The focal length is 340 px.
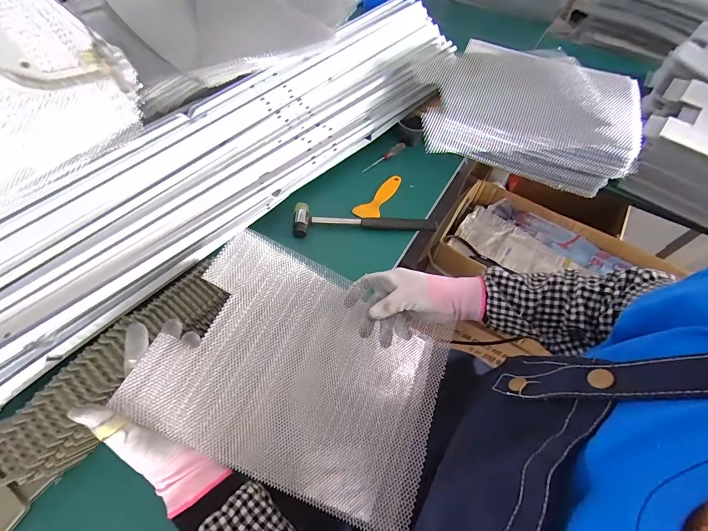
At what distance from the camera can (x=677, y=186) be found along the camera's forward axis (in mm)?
595

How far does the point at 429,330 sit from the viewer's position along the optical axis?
0.477m

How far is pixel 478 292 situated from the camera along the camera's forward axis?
1.482 feet

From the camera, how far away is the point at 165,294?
0.459 metres

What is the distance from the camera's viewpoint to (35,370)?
1.350ft

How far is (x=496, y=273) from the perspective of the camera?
0.441 meters

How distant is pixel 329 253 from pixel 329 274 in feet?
0.462

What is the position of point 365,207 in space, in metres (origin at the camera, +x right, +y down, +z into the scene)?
(0.021, -0.105, 0.623)

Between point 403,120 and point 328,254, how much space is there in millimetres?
331

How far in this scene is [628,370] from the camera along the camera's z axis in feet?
0.779

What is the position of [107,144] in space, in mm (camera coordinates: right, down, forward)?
(-316, -155, 440)

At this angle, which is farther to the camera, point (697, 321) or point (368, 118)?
point (368, 118)

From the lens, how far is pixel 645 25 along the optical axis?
0.792m

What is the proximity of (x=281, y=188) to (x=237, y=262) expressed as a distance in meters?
0.168

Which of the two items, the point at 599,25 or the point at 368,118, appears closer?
the point at 368,118

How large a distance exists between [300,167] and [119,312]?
1.096 ft

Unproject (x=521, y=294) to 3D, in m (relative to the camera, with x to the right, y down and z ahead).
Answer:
(0.210, 0.036, 0.431)

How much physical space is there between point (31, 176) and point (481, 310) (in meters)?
0.566

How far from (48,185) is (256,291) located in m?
0.274

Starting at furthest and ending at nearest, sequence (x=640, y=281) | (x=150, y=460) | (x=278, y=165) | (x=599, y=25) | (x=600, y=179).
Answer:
(x=599, y=25) → (x=600, y=179) → (x=278, y=165) → (x=640, y=281) → (x=150, y=460)

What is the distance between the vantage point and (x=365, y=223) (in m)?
0.601

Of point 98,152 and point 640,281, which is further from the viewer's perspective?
point 98,152

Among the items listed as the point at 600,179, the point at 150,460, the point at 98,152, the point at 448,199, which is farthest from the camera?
the point at 448,199
